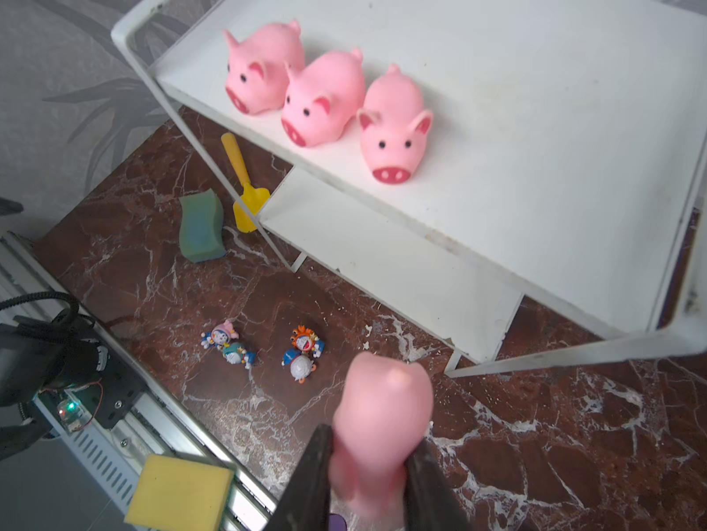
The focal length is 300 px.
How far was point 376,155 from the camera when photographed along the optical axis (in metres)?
0.133

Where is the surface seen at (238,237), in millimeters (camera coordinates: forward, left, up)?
(532, 201, 45)

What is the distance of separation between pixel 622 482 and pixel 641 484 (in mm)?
23

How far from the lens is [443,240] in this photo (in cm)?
13.9

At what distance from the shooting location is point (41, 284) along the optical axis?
53.5 cm

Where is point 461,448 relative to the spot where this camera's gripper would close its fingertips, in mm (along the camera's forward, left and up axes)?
(302, -143, -179)

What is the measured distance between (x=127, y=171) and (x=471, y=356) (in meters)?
0.692

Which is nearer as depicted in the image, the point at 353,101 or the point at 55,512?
the point at 353,101

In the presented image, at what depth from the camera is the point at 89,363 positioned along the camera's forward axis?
0.441m

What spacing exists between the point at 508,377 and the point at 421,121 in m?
0.408

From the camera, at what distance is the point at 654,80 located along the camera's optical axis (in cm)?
15.5

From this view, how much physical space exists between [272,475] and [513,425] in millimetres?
332

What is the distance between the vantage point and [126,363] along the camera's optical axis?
47.0cm

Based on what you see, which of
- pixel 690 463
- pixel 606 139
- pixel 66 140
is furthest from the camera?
pixel 66 140

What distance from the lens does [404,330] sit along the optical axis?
454 mm

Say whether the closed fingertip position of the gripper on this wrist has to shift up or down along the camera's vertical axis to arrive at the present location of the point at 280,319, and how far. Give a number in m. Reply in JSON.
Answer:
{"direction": "down", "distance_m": 0.029}

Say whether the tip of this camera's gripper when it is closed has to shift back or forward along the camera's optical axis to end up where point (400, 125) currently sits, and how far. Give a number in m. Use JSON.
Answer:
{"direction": "forward", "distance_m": 0.034}

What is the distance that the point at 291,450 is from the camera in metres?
0.413

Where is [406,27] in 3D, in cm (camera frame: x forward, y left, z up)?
(18.5, -3.3, 13.8)

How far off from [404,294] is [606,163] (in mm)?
194

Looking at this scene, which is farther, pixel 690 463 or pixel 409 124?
pixel 690 463

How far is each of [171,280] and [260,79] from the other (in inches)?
18.23

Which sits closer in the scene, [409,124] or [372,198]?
[409,124]

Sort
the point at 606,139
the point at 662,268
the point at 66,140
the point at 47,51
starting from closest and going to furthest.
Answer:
the point at 662,268, the point at 606,139, the point at 47,51, the point at 66,140

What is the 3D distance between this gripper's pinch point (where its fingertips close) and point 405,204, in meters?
0.095

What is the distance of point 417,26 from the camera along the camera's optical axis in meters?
0.184

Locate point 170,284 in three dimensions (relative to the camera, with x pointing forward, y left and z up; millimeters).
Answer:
(513, 307, -30)
